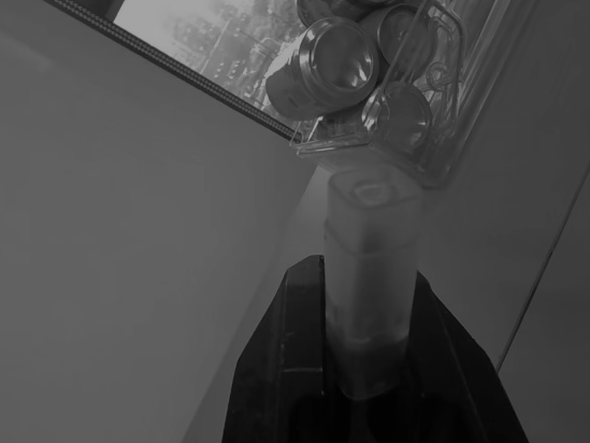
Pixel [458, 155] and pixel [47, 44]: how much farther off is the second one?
Around 22.6 centimetres, I think.

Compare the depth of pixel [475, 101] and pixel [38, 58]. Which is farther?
I'd go with pixel [38, 58].

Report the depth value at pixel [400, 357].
Looks like 6.3 centimetres.

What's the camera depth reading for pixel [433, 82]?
Close to 26.6 centimetres.

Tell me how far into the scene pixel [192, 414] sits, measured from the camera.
About 58.9 centimetres.

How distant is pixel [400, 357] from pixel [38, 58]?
roughly 60.4 centimetres

